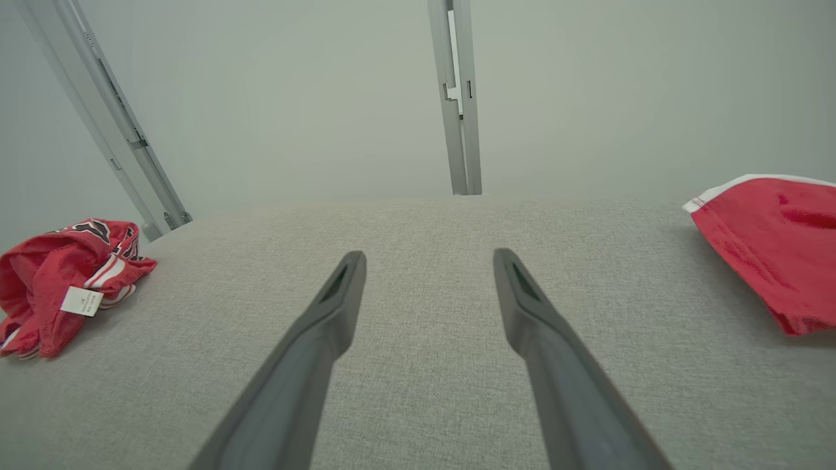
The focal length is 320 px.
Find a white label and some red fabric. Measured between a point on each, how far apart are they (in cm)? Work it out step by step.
White label: pixel (82, 299), depth ≈ 33.2 cm
Red fabric: pixel (85, 256), depth ≈ 36.3 cm
Offset in the image plane ≈ 5.3 cm
Depth offset = 36.3 − 33.2 = 3.1 cm
Distance = √(offset in the image plane² + depth offset²) = √(5.3² + 3.1²) = 6.1 cm
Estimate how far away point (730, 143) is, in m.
0.604
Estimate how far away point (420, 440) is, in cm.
19.7
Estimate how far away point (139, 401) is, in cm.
26.0
